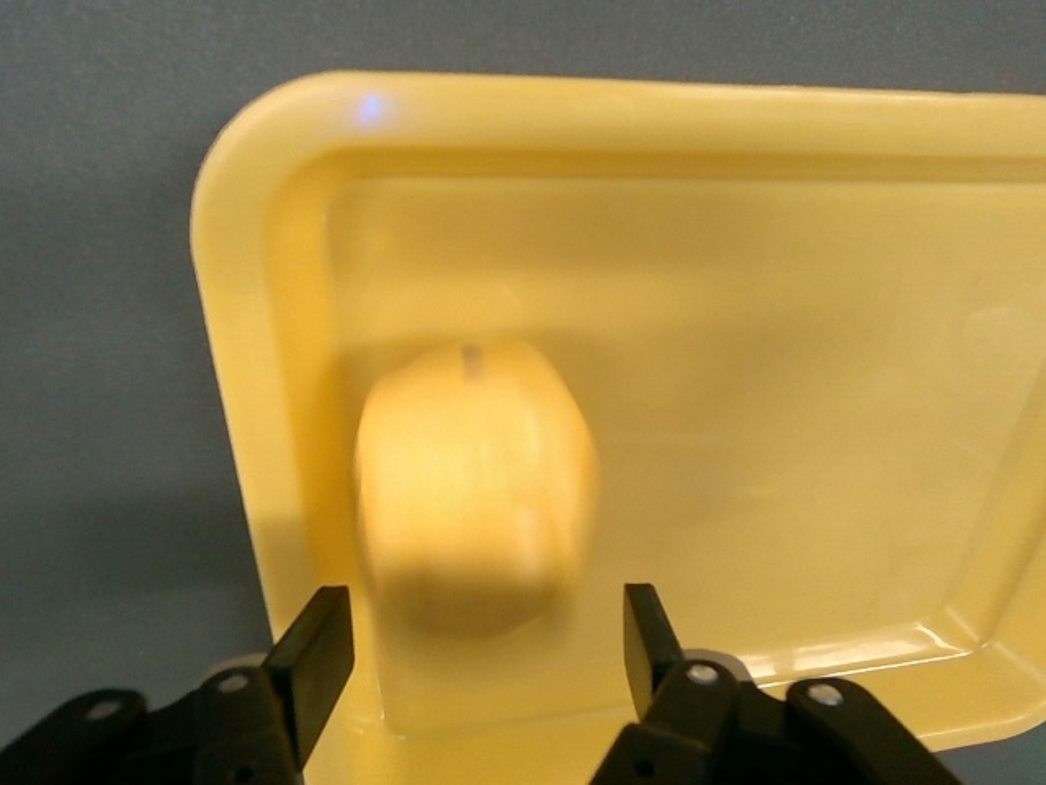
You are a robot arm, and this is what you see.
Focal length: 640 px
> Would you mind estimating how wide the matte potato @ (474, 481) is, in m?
To fit around the matte potato @ (474, 481), the fingers should spread 0.061 m.
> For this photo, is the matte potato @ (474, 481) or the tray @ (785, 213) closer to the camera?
Between the tray @ (785, 213) and the matte potato @ (474, 481), the nearer to the camera turns out to be the matte potato.
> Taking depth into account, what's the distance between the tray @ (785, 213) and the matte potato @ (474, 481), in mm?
From the tray @ (785, 213) to the matte potato @ (474, 481) it is 116 mm.
